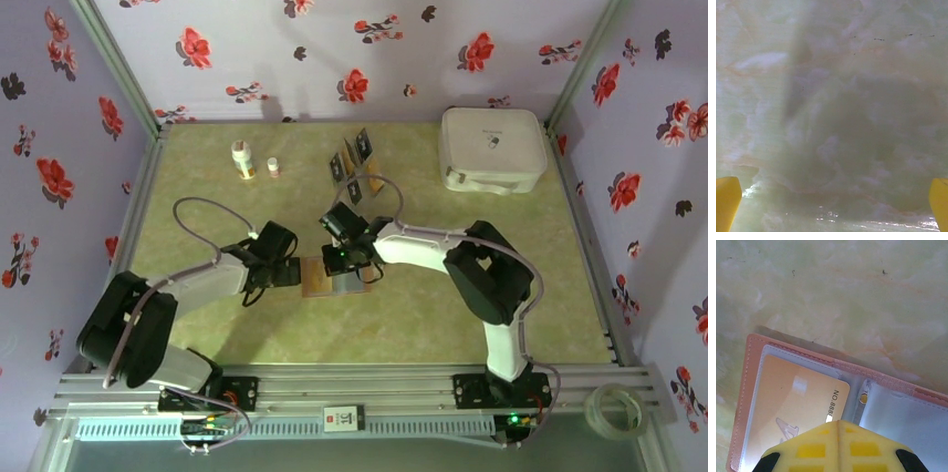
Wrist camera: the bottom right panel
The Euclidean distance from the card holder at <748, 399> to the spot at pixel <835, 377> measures 2.5 inches.
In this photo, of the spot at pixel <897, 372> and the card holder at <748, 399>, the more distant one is the card holder at <748, 399>.
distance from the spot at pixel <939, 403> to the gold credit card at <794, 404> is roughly 3.1 inches
